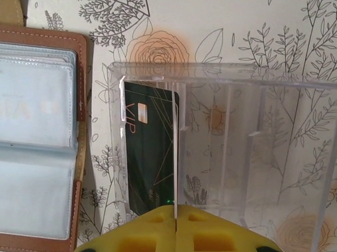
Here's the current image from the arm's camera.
- how far forward must the claw go to be level with the card holder seen at (16, 133)
(Unit: cm) Roughly is fine.
- 8 centimetres.
- Should the hand be moved left or right to match up with the card holder seen at (16, 133)?
- Left.
